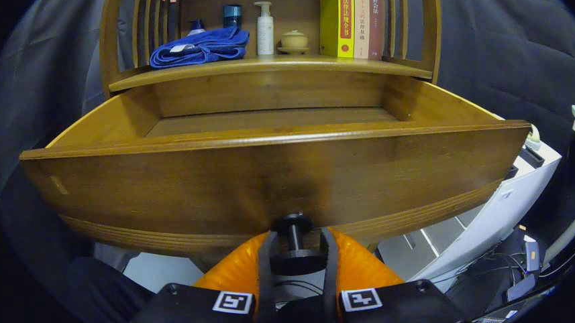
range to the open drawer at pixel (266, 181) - 0.122 meters
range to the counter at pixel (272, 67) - 0.292 meters
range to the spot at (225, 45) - 0.358 meters
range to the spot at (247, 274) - 0.092 meters
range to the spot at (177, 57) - 0.347 meters
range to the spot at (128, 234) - 0.144 meters
